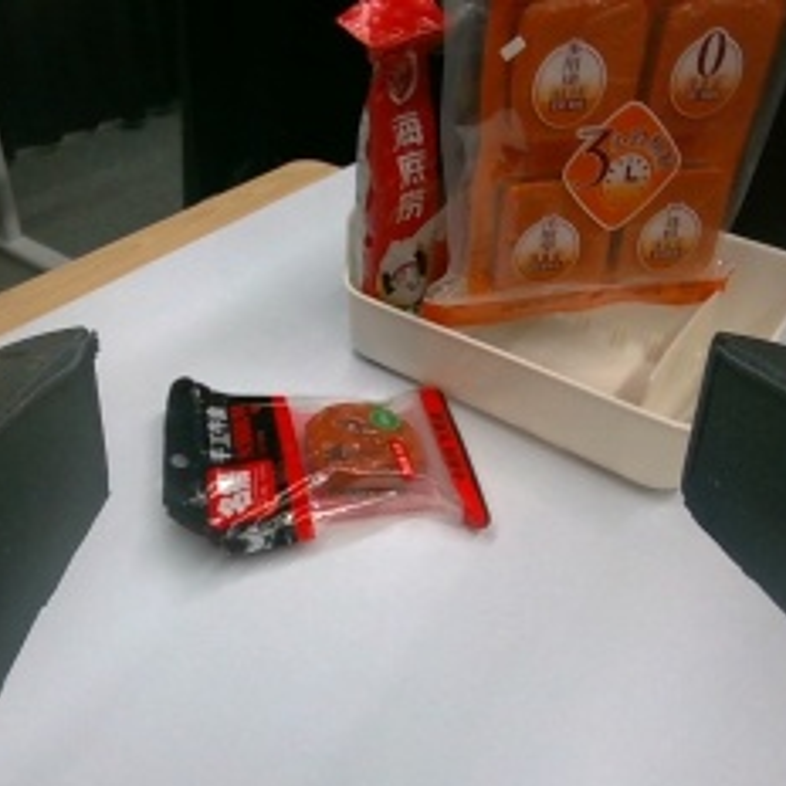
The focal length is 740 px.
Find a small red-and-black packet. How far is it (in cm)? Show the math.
Pixel: (316, 465)
Edges: (164, 465), (472, 465)
Span in pixels = 472 − 164 = 308 px
Actual span ≈ 15.3 cm
Depth = focal length × actual span ÷ span in pixels = 740 × 15.3 ÷ 308 = 36.8 cm
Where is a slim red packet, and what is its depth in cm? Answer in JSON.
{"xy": [398, 160], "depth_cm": 38.4}
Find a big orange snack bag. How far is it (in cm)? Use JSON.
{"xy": [604, 143], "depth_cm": 36.2}
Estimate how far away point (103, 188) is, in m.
2.219
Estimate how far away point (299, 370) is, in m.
0.451
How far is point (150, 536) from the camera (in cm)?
34.2
